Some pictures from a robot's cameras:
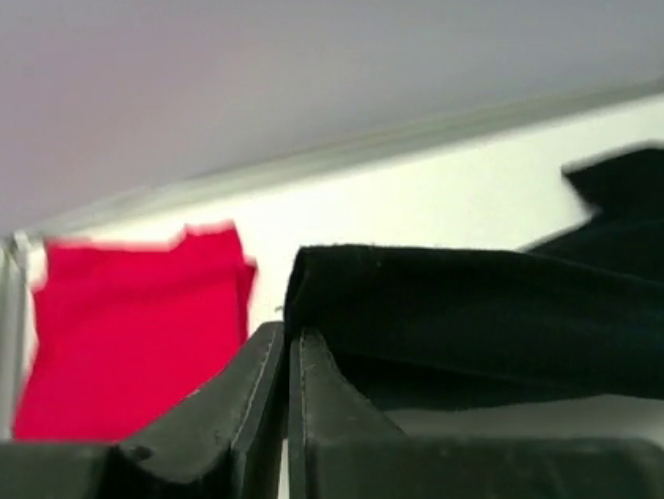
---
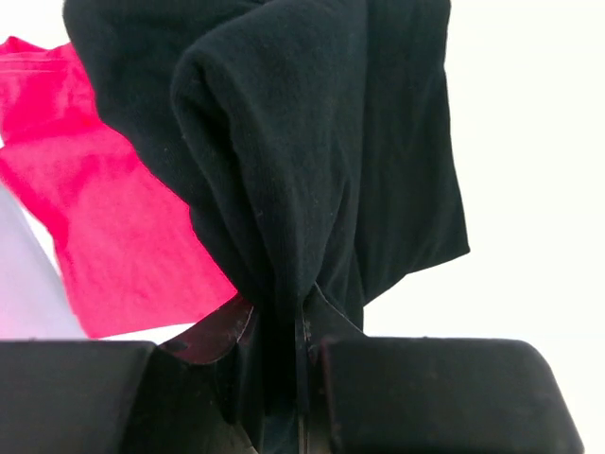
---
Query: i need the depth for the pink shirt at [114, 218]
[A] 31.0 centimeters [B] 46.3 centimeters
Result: A
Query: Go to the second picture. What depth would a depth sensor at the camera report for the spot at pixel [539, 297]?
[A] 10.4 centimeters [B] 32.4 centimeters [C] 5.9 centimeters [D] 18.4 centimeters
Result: B
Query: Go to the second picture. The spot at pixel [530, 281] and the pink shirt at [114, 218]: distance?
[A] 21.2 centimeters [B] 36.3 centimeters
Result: B
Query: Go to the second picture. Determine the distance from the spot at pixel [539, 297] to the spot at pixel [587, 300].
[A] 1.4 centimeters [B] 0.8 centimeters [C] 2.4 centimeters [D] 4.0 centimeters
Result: D
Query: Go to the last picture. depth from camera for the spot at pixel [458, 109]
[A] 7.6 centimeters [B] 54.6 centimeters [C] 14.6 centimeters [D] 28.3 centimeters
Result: D
